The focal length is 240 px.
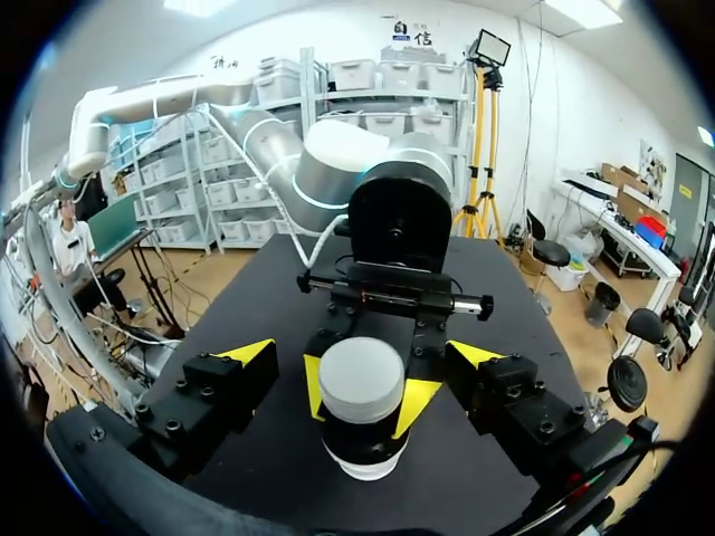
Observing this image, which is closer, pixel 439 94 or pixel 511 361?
pixel 511 361

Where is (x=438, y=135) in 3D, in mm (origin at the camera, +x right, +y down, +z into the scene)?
(516, -874, 1381)

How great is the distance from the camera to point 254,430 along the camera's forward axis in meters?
0.217

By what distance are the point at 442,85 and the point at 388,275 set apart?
5.628ft

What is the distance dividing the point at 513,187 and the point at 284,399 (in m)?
2.511

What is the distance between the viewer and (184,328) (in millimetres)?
1212

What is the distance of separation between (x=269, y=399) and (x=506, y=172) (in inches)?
96.96

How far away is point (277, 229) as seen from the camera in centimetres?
187.8

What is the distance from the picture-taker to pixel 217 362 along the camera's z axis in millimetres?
67

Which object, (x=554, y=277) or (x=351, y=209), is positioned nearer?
(x=351, y=209)

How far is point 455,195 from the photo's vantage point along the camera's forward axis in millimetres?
1802

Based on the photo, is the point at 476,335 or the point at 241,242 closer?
the point at 476,335

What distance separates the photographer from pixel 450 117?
128.1 centimetres

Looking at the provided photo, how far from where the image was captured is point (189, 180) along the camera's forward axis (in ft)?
5.724

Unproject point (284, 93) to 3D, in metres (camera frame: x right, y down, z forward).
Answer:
(-0.579, -1.255, 1.331)

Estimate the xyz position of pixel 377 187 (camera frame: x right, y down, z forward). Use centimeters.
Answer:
(0.8, -4.4, 13.1)

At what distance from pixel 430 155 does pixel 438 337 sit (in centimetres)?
21.2

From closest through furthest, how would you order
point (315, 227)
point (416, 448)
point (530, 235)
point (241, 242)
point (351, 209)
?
point (351, 209)
point (416, 448)
point (315, 227)
point (530, 235)
point (241, 242)

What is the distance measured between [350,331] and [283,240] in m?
0.579

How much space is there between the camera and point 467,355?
3.33 inches

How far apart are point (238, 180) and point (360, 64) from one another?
132.3cm

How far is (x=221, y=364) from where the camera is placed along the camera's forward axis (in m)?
0.066

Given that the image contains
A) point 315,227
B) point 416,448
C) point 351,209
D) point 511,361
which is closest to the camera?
point 511,361
